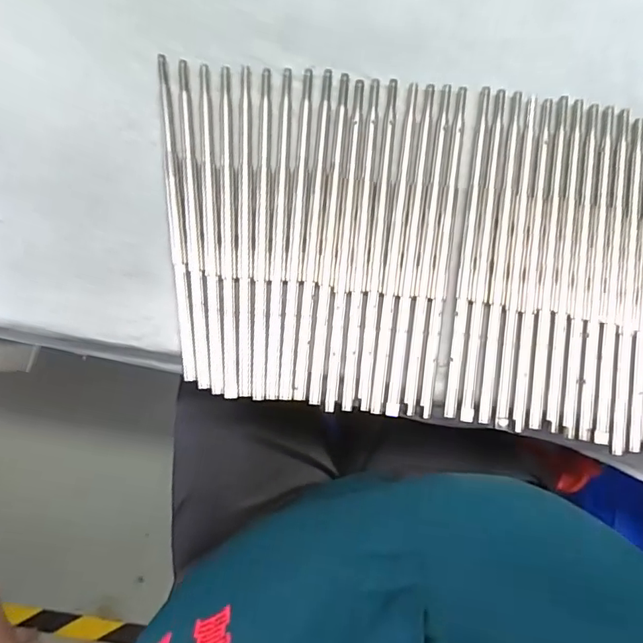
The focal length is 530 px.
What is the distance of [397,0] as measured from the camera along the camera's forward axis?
353mm

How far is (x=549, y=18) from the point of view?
0.36 m

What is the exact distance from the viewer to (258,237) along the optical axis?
33.0 centimetres

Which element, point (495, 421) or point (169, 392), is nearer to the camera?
point (495, 421)

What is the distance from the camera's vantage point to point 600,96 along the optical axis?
34.1 cm

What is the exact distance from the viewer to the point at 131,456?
0.49m

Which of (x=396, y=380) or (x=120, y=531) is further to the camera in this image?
(x=120, y=531)

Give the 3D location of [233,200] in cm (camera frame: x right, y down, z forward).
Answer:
(-5.6, -7.7, 33.4)

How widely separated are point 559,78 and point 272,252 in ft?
0.73

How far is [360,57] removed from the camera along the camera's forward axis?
347mm

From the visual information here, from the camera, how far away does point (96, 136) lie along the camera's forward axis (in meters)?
0.34

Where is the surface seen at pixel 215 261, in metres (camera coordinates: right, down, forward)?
(-0.066, -0.037, 0.329)

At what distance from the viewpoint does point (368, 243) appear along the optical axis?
0.33m

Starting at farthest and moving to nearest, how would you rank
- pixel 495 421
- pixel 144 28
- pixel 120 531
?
pixel 120 531
pixel 144 28
pixel 495 421

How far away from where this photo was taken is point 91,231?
339mm

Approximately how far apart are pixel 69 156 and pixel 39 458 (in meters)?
0.24

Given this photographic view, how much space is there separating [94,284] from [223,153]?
0.389 feet

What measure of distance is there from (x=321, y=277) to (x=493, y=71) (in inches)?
7.14

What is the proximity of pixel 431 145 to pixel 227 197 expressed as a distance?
0.14 m

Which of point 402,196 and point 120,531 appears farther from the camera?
point 120,531

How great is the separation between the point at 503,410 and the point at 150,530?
348mm

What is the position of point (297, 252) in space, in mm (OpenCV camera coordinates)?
(-15, -43, 329)

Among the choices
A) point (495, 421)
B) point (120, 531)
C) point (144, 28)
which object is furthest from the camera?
point (120, 531)
